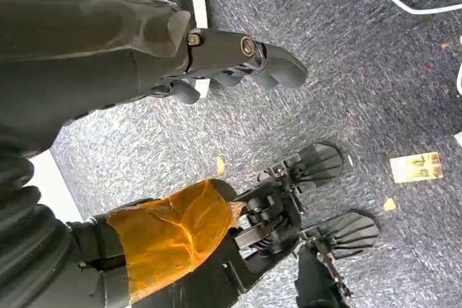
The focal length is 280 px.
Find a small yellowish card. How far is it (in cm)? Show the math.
Position in the image: (416, 166)
Opposite edges: (414, 154), (417, 180)
Size in the image = sqrt((417 - 414)**2 + (180 - 154)**2) = 26 px
Actual size ~ 6.1 cm
Depth = focal length * actual size / size in the image = 280 * 6.1 / 26 = 65.7 cm
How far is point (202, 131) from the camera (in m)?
0.934
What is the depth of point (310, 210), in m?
0.785
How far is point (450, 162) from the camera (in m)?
0.584
